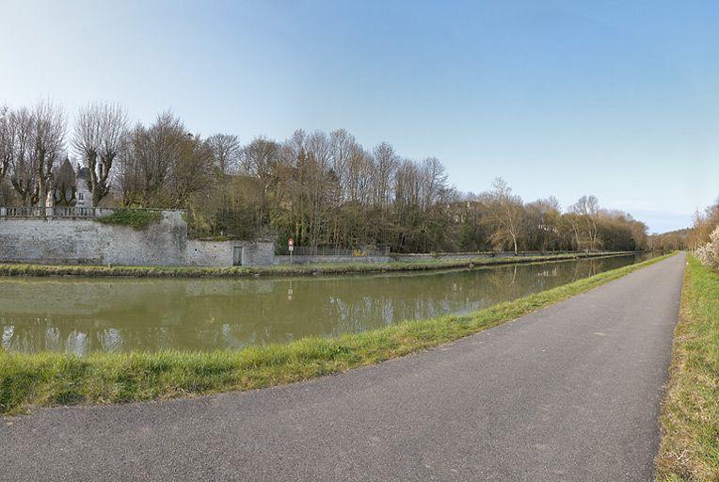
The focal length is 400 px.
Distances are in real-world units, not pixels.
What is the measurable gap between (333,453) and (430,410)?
4.22 ft

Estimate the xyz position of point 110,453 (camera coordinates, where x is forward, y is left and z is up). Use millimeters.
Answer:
(3176, 1992, -1699)

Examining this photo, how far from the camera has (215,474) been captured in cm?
291

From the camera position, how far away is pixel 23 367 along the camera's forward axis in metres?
4.90

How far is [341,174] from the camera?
40.8 m

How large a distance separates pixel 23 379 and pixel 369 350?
441cm

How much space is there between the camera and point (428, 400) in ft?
14.4

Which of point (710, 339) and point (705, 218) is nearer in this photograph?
point (710, 339)

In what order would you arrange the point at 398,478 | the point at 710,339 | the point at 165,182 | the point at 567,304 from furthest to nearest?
the point at 165,182 → the point at 567,304 → the point at 710,339 → the point at 398,478

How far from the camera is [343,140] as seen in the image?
41.6m

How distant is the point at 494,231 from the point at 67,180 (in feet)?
169

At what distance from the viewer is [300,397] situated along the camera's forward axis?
441 cm

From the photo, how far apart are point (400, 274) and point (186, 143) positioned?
22806 millimetres

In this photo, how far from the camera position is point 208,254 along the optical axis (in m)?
30.9

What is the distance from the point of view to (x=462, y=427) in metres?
3.72

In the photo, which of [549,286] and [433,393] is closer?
[433,393]

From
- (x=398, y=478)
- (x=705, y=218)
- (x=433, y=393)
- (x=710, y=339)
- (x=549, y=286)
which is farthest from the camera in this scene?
(x=705, y=218)

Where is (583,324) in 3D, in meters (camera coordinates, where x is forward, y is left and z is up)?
(9.01, -5.10, -1.89)

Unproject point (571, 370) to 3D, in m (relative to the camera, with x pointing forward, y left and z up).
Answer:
(5.61, -3.00, -1.83)

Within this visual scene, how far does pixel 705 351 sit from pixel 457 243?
44.5m

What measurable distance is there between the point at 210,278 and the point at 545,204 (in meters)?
69.9

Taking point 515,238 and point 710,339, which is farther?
point 515,238

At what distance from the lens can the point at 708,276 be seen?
18734mm
